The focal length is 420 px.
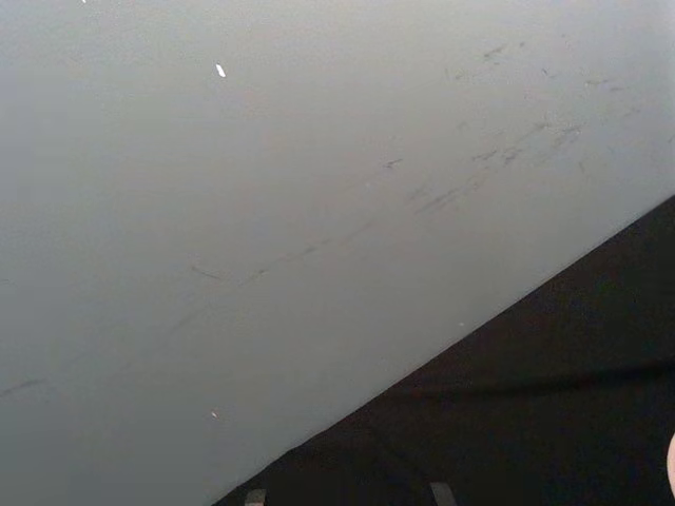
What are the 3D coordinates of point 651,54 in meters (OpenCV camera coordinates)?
(0.393, -0.243, 0.519)

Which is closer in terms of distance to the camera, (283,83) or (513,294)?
(283,83)

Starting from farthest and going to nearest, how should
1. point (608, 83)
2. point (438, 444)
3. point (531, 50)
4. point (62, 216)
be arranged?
point (608, 83) > point (531, 50) > point (62, 216) > point (438, 444)

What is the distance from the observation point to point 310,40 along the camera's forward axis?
1.223 ft

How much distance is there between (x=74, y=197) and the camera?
32.0cm

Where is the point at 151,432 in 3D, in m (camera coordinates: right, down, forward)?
(-0.161, 0.159, 0.352)

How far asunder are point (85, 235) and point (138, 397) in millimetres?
141

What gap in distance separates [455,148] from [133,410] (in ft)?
1.275

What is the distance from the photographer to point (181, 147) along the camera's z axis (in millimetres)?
344

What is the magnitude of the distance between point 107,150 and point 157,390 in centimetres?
20.2

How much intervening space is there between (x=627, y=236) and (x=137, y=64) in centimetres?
55.7

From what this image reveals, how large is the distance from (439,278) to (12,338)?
37.7 cm

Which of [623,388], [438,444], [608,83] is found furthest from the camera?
[608,83]

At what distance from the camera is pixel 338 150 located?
389 millimetres

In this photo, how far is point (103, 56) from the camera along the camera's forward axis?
1.048ft

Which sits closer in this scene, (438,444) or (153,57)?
(438,444)

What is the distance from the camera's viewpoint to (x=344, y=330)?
1.329 ft

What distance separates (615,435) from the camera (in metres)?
0.310

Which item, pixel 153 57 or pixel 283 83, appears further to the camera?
pixel 283 83

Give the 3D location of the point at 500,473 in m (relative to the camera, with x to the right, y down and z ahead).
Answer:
(0.110, 0.155, 0.280)

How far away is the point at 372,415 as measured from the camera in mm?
351

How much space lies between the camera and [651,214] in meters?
0.527

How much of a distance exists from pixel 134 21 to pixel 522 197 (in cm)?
41.2
